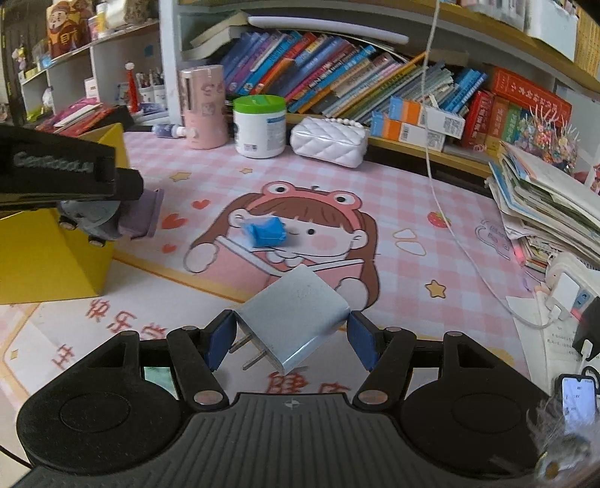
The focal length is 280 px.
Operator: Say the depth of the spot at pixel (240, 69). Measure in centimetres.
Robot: 52.9
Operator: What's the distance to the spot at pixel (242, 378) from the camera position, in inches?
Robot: 7.6
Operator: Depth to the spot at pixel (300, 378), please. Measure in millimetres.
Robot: 196
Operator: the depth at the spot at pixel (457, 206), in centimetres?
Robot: 38.9
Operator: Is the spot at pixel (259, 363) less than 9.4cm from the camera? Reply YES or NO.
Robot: NO.
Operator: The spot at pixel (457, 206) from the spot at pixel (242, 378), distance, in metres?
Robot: 0.398
